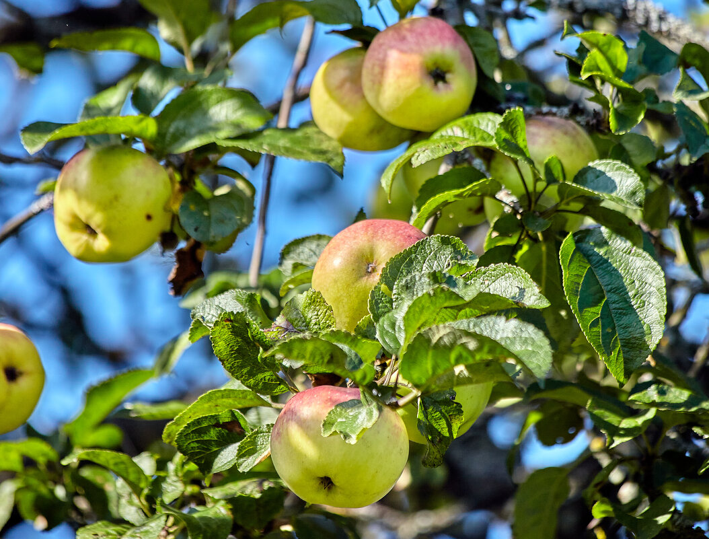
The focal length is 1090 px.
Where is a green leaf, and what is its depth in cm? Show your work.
Pixel: (615, 297)
Endpoints: (589, 231), (639, 365)
Size in pixels = sqrt((639 - 589)^2 + (365 - 231)^2) = 143 px
True size ≈ 7.4 cm
Distance from the camera = focal length * true size / size in pixels = 1090 * 7.4 / 143 = 56.4 cm
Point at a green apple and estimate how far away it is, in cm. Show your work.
Pixel: (333, 454)
Endpoints: (272, 430), (399, 472)
Size in pixels = sqrt((399 - 272)^2 + (472 - 430)^2) = 134 px
True size ≈ 6.0 cm
Distance from the camera = focal length * true size / size in pixels = 1090 * 6.0 / 134 = 48.8 cm
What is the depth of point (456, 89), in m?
0.67
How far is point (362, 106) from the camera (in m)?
0.71
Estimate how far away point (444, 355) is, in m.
0.48
